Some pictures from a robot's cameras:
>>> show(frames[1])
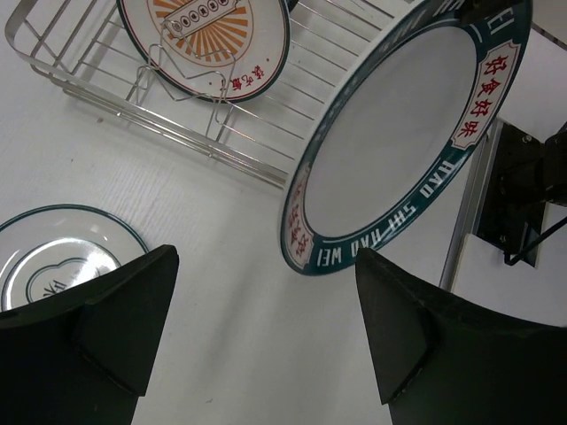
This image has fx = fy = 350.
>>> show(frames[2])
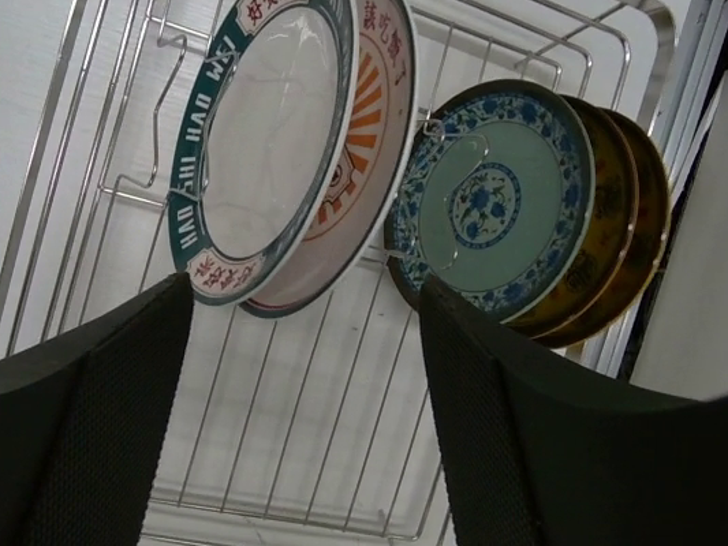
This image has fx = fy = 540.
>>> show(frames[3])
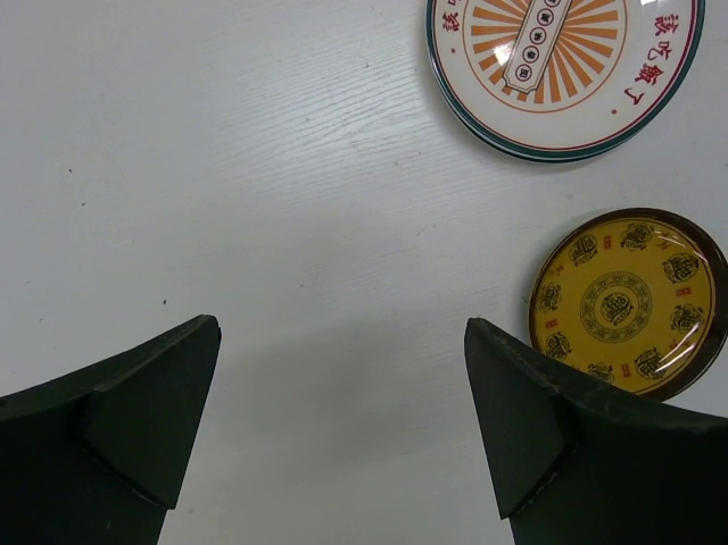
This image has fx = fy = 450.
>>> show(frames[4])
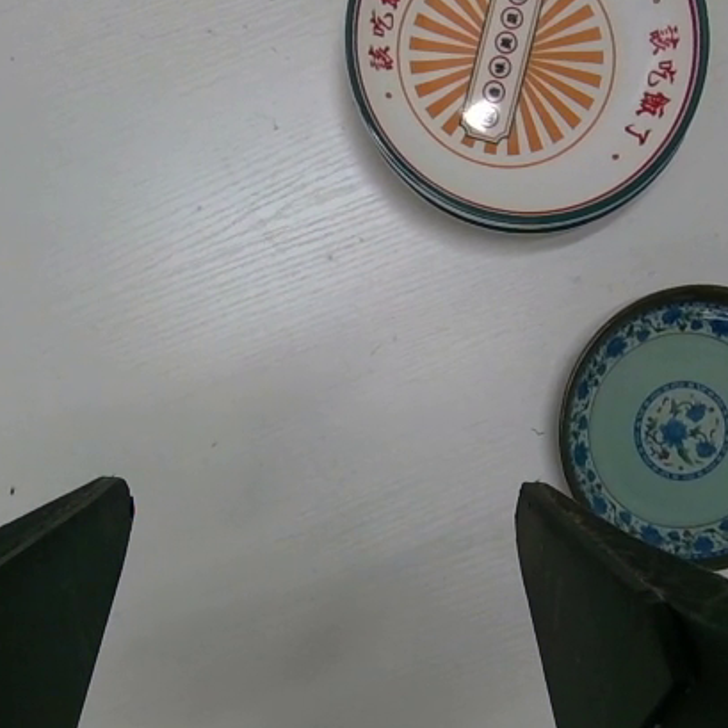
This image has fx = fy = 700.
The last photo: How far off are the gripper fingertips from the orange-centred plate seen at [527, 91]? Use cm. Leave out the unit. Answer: 28.9
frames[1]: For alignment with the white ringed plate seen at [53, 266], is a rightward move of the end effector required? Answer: no
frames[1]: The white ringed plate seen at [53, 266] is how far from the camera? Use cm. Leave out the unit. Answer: 35.8
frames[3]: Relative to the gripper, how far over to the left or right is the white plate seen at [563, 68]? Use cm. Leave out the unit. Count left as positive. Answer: -14.7
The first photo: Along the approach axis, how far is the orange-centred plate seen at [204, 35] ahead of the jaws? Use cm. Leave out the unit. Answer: 29.4
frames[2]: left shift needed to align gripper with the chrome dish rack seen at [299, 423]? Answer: yes
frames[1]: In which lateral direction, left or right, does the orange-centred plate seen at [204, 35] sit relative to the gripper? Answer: left
